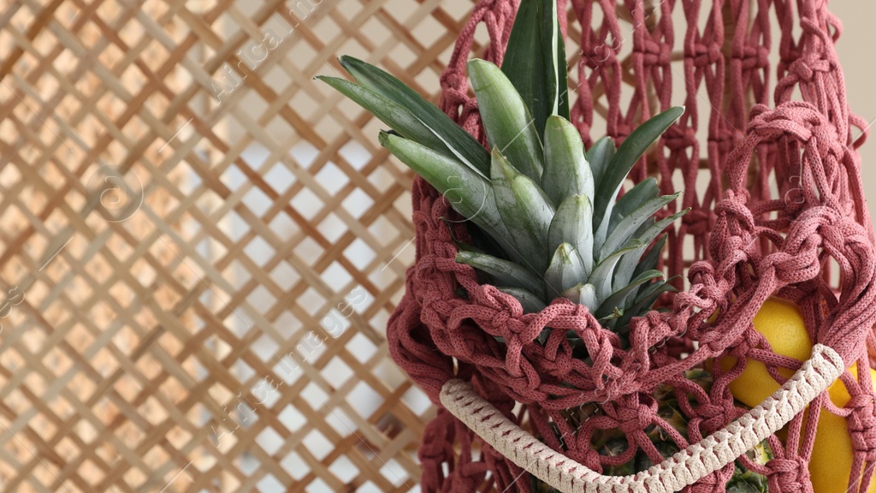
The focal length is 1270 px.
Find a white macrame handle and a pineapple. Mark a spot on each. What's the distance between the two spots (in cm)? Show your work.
White macrame handle: pixel (661, 472), depth ≈ 47.8 cm
Pineapple: pixel (616, 281), depth ≈ 50.9 cm
Gap in the image plane ≈ 7.5 cm
Depth gap = 50.9 - 47.8 = 3.1 cm
Distance = √(gap in the image plane² + depth gap²) = √(7.5² + 3.1²) = 8.1 cm
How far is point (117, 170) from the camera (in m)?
0.681
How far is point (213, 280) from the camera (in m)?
0.669
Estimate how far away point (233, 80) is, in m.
0.665
